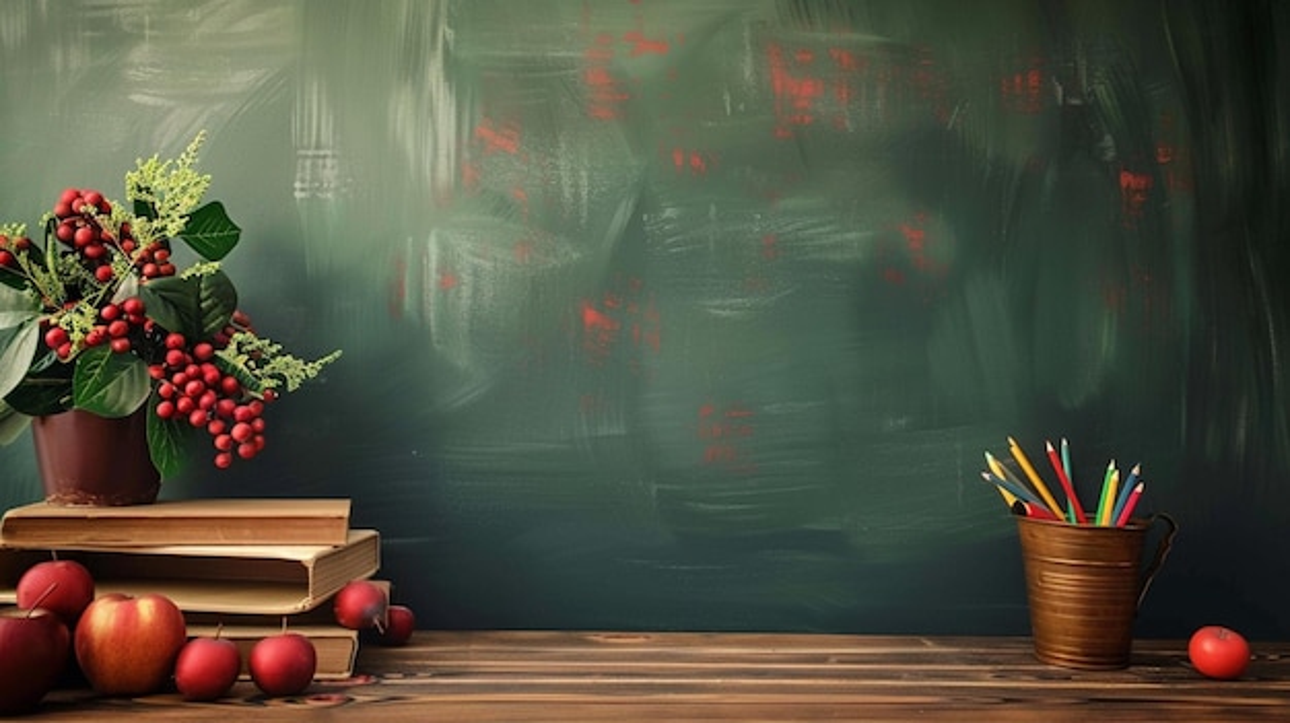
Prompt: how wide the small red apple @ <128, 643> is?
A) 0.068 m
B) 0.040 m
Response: A) 0.068 m

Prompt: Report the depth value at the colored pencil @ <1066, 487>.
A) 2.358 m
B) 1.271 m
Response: B) 1.271 m

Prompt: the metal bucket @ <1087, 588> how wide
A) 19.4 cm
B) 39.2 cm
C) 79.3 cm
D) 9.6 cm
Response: D) 9.6 cm

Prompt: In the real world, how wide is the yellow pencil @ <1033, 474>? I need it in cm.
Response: 0.7 cm

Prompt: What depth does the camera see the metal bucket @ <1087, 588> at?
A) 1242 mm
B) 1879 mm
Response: A) 1242 mm

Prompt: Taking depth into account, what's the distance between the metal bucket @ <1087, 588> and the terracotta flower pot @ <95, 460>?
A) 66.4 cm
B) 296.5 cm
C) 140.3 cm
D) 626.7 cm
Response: A) 66.4 cm

